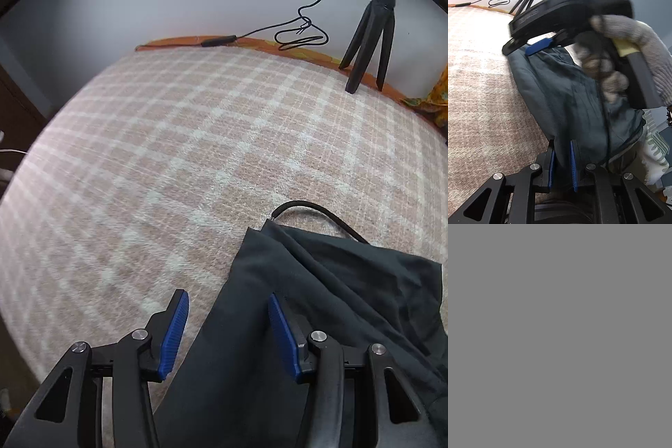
Seen from the camera, the leaf-print pillow at (x=655, y=148) lies at a depth of 53.8 centimetres.
The estimated depth of pixel (x=544, y=169) from the camera is 7.6 centimetres.
Measured from the camera, the farther of pixel (x=490, y=137) and pixel (x=468, y=159) is pixel (x=490, y=137).
